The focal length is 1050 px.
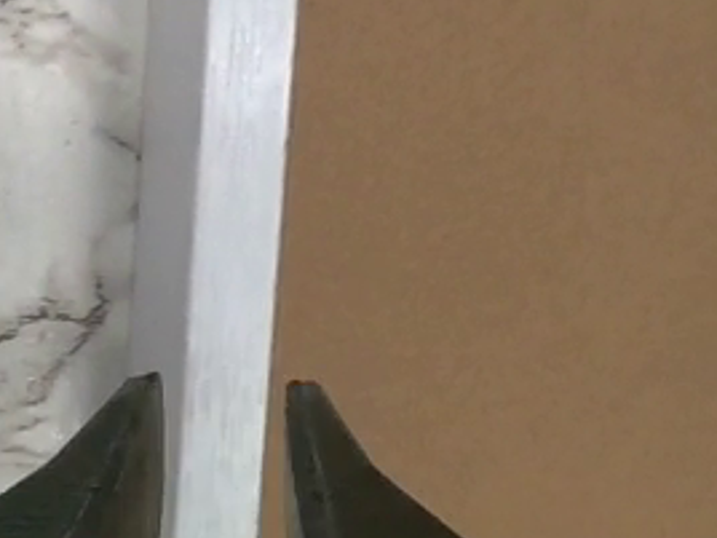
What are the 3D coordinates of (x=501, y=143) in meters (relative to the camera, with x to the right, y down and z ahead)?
(0.030, -0.027, 0.228)

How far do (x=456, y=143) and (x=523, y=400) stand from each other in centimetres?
6.2

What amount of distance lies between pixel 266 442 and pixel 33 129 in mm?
74

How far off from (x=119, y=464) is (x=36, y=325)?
94mm

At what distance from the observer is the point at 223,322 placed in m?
0.189

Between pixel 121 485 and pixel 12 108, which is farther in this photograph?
pixel 12 108

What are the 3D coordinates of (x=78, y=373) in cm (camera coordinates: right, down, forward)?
(-5.5, 2.0, 20.1)

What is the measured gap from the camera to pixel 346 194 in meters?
0.207

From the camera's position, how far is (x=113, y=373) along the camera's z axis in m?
0.205

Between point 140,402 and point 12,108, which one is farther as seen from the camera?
point 12,108

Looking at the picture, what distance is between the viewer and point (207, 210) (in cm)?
18.3

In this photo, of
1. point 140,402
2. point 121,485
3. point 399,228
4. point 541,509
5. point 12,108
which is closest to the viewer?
point 121,485

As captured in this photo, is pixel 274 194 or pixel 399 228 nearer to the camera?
pixel 274 194

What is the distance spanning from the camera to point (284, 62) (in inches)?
7.39

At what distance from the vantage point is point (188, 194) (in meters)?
0.184

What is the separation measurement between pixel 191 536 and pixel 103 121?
3.13 inches

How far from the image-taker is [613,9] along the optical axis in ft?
0.798

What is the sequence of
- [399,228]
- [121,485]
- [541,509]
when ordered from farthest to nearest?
1. [541,509]
2. [399,228]
3. [121,485]

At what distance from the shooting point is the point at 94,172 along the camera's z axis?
197mm

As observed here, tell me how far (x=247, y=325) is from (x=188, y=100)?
0.042m

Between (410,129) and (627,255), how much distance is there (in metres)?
0.072

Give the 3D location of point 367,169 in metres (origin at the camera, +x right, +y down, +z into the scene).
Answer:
(0.001, -0.020, 0.209)

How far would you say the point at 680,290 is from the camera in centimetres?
26.9
